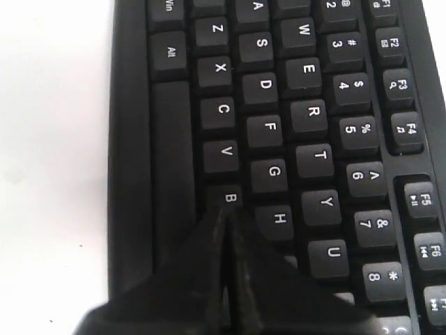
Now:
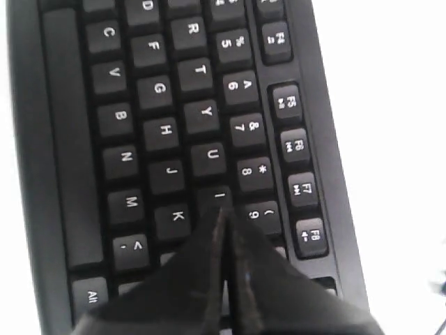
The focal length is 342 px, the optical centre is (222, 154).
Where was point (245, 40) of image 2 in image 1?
[373, 126]
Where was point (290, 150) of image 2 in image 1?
[424, 256]
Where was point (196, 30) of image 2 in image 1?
[318, 111]
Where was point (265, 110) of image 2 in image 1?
[393, 205]
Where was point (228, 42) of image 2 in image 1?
[353, 126]
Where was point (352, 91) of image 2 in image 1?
out of view
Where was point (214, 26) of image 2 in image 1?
[338, 108]
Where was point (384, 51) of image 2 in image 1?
out of view
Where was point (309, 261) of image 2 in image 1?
out of view
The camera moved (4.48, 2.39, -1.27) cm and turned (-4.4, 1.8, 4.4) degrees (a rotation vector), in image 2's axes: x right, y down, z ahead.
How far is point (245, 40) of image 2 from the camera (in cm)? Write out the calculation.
In image 1: (373, 126)
Lens distortion: small
Without the rotation = (373, 126) rotated by (4.4, -1.8, -4.4) degrees = (358, 89)
Parallax in x = 358 - 245 = 113 px
Pixels from centre = 358 - 222 = 136 px
Depth = (focal length · move right - pixels from centre · move ahead) / parallax = (342 · 4.48 - 136 · (-1.27)) / 113 = (1532.16 - (-172.72)) / 113 = 1704.88 / 113 = 15.1 cm
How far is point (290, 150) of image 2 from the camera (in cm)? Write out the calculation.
In image 1: (424, 256)
Lens distortion: small
Without the rotation = (424, 256) rotated by (4.4, -1.8, -4.4) degrees = (412, 212)
Parallax in x = 412 - 290 = 122 px
Pixels from centre = 412 - 222 = 190 px
Depth = (focal length · move right - pixels from centre · move ahead) / parallax = (342 · 4.48 - 190 · (-1.27)) / 122 = (1532.16 - (-241.3)) / 122 = 1773.46 / 122 = 14.5 cm
